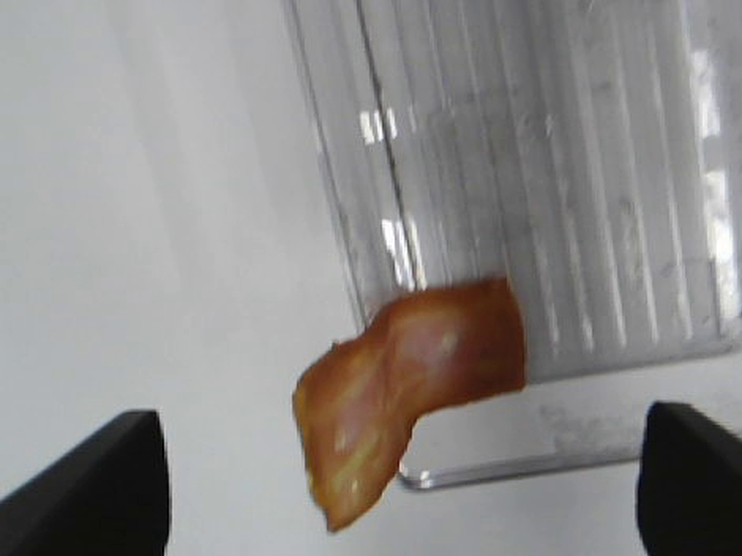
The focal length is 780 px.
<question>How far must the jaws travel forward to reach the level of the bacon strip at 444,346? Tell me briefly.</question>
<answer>Something like 5.3 inches.</answer>
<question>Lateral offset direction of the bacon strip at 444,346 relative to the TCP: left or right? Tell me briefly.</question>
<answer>Right for the bacon strip at 444,346.</answer>
